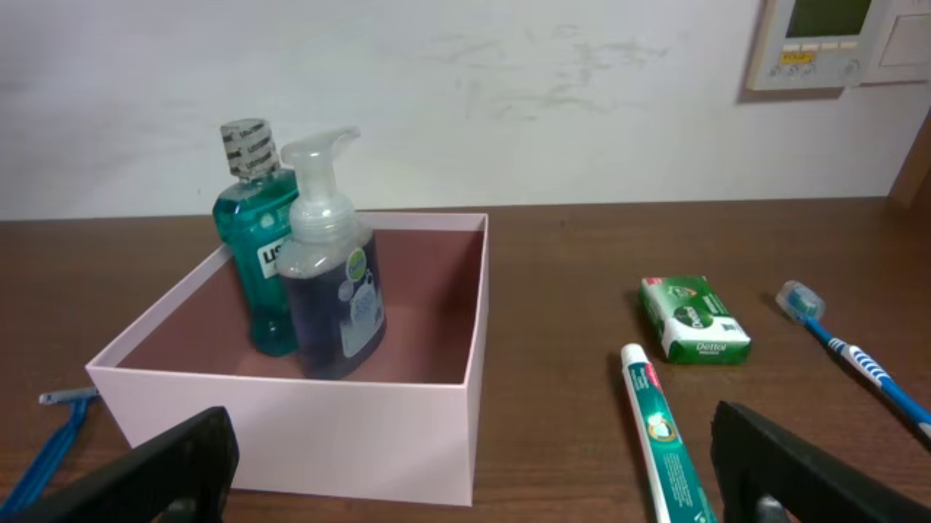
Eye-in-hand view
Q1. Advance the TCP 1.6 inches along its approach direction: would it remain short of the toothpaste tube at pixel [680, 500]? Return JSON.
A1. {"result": true}

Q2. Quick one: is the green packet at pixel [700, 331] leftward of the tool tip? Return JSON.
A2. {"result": false}

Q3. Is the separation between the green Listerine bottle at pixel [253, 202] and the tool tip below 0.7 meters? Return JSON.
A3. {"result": true}

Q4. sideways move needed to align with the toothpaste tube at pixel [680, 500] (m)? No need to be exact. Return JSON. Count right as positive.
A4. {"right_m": 0.11}

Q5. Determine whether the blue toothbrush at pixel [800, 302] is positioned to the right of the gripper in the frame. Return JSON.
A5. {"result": true}

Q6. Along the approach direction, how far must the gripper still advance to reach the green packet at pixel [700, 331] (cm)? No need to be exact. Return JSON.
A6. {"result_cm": 22}

